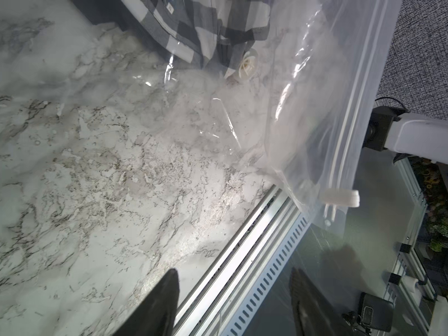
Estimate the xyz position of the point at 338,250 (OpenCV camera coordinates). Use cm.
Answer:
(28.8, 19.5, 46.0)

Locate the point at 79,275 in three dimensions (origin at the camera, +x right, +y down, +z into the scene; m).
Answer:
(-0.182, 0.127, 0.243)

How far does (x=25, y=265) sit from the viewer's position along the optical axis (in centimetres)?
22.2

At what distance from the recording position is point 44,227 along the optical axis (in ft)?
0.758

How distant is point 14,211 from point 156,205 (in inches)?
5.90

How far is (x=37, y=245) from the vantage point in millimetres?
227

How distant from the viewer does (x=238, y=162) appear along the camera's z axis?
35.0 centimetres

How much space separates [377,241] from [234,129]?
0.556m

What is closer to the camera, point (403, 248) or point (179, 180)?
point (179, 180)

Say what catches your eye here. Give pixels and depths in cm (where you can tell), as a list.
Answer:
- white clip [340,197]
- folded shirt [204,26]: 33.2 cm
- round valve [248,65]: 36.9 cm

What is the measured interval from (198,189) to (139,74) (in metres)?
0.185

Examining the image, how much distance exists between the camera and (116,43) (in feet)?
0.897

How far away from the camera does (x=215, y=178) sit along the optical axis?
1.078 feet

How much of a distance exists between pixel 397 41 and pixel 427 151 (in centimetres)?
35.8

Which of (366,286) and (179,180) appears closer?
(179,180)

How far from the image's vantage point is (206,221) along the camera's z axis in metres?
0.319

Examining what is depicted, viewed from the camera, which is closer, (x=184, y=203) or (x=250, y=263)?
(x=184, y=203)

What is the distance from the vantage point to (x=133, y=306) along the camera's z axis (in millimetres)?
267
